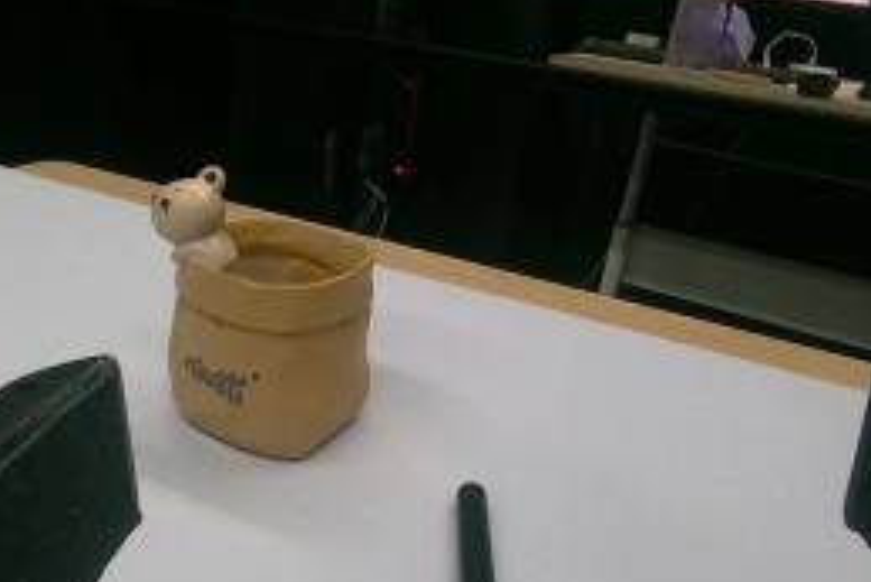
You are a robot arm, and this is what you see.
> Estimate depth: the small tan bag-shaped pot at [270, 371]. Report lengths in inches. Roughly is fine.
The distance between the lens and the small tan bag-shaped pot at [270, 371] is 11 in.
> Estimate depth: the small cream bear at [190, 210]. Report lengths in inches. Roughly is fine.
The distance between the lens and the small cream bear at [190, 210] is 10 in.
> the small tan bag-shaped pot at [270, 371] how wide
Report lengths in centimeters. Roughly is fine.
The estimated width of the small tan bag-shaped pot at [270, 371] is 8 cm.
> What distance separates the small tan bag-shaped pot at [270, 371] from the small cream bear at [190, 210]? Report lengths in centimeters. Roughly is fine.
Measured point to point, the small tan bag-shaped pot at [270, 371] and the small cream bear at [190, 210] are 7 cm apart.
